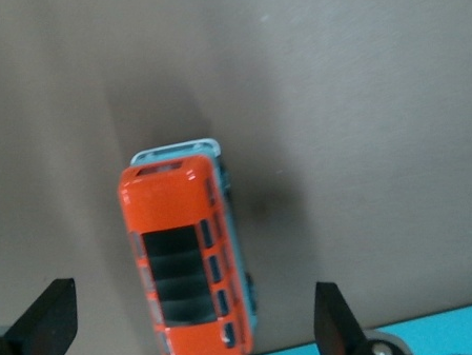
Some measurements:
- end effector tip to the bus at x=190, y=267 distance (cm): 3
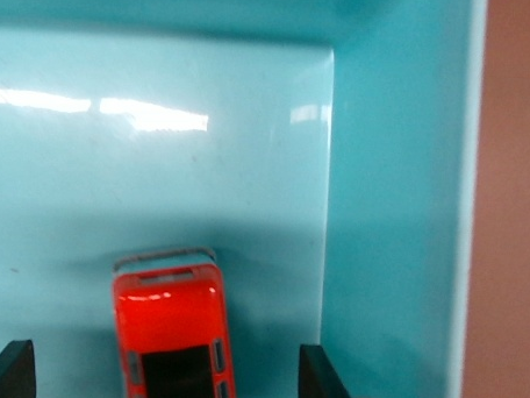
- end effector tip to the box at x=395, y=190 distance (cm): 11
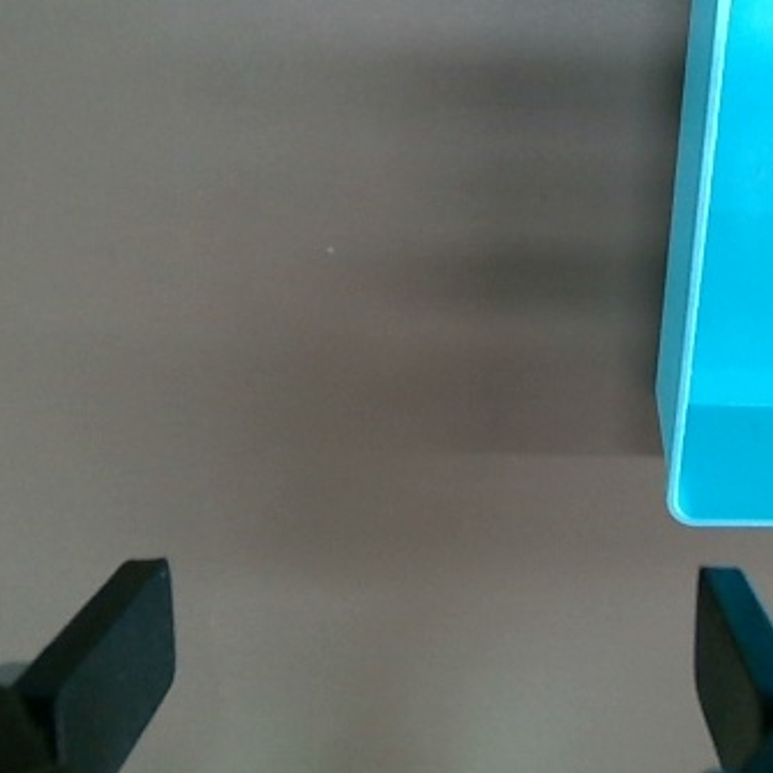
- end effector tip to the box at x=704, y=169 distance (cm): 24
